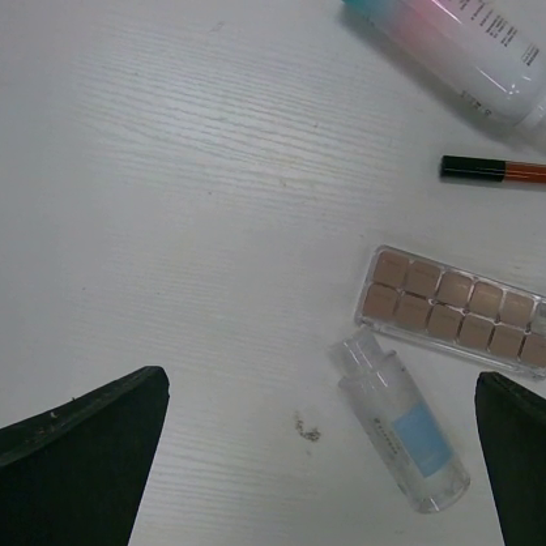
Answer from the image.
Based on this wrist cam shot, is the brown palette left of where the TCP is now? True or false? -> false
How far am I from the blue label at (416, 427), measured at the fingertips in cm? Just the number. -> 15.6
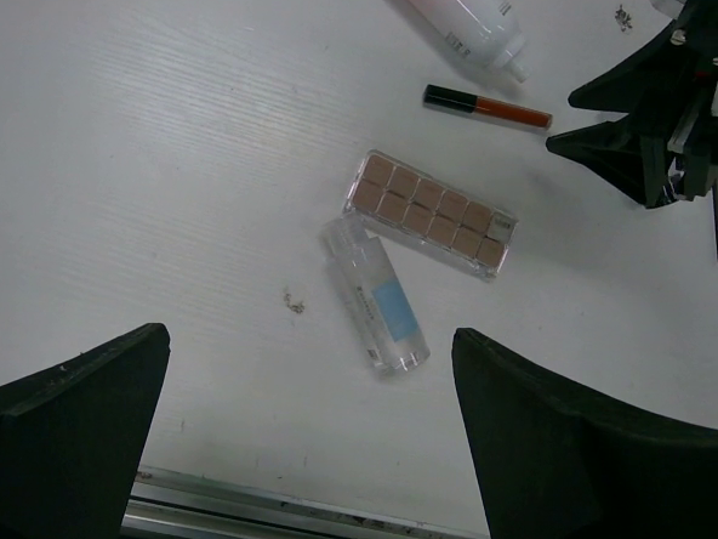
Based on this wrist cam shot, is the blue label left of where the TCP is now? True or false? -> false
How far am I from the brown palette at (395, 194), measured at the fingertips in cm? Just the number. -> 22.1
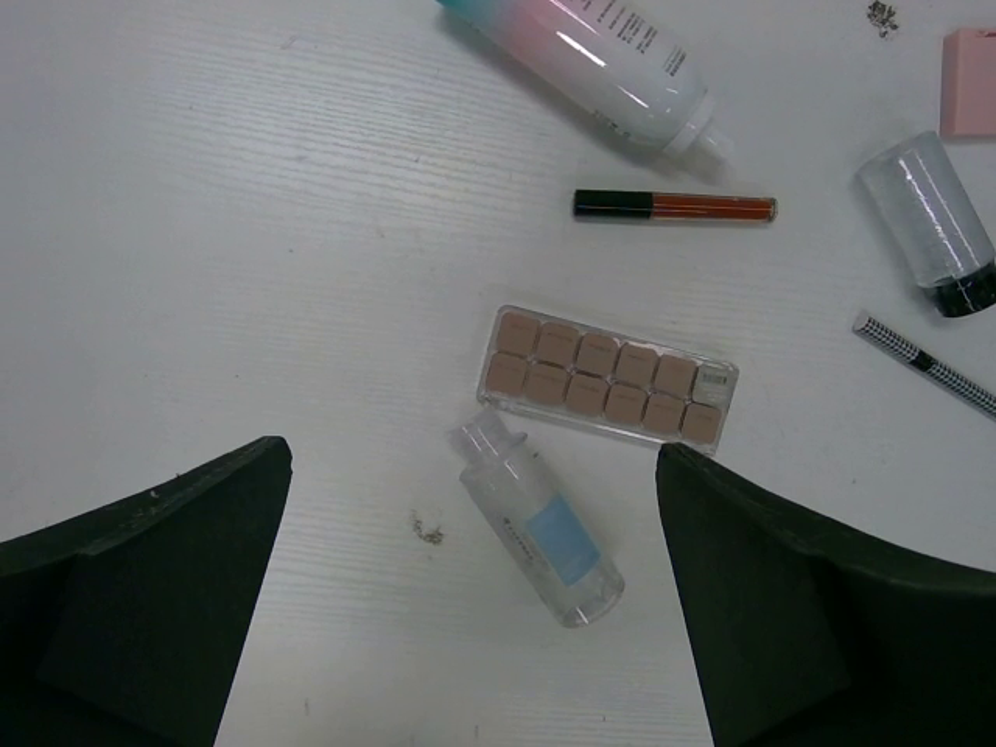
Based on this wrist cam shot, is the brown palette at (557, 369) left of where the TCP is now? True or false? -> false
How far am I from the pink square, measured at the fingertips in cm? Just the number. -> 34.9
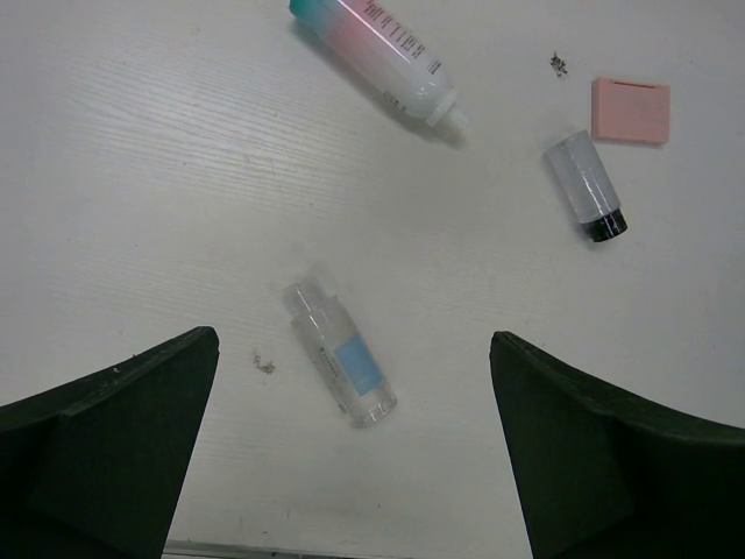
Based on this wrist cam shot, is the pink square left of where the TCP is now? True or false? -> false
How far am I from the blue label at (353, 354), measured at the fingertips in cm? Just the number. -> 17.4
